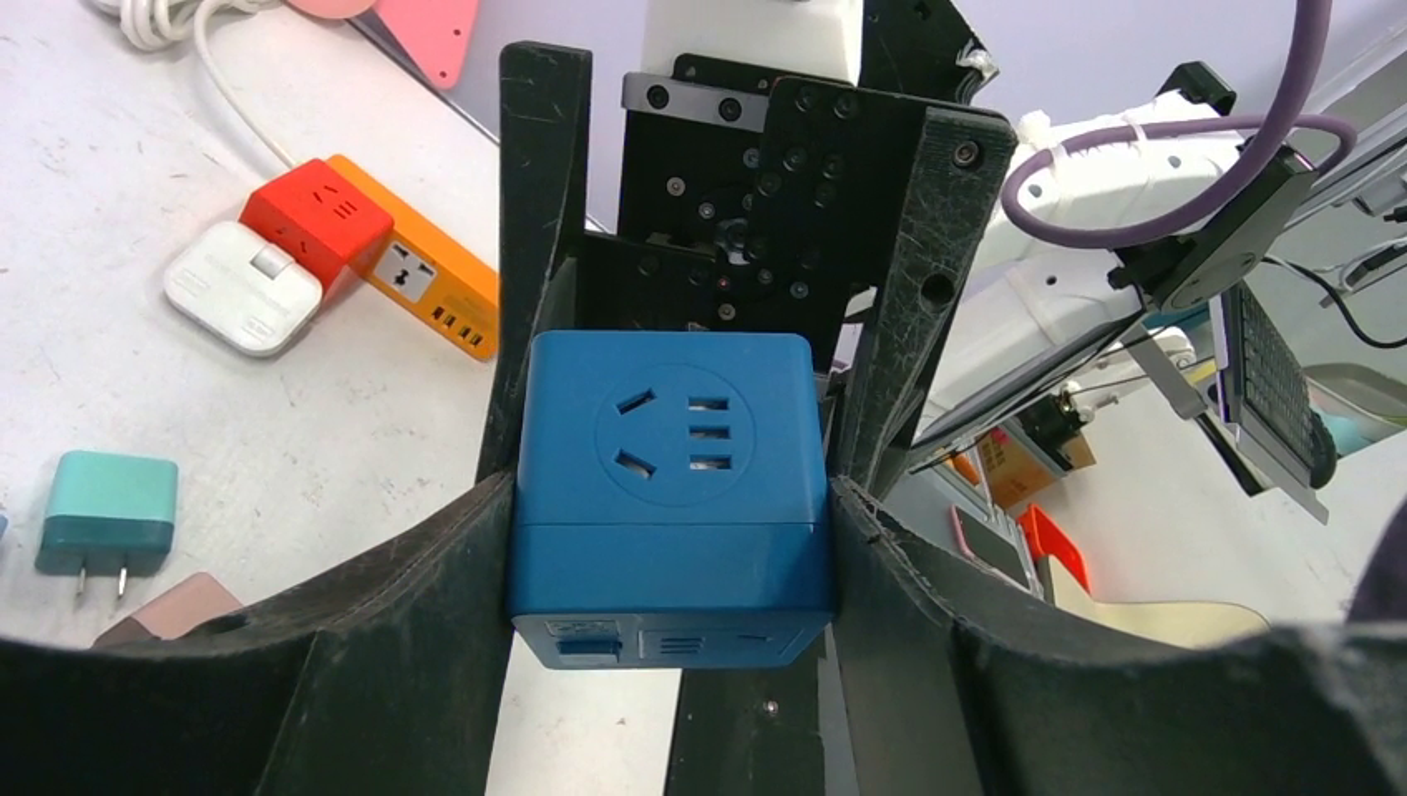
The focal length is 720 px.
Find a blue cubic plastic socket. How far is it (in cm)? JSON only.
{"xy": [671, 576], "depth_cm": 12.5}
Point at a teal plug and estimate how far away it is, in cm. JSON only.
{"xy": [110, 514], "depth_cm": 28.6}
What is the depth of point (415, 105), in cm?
64.1
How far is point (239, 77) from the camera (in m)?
0.511
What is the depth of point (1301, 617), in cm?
214.7
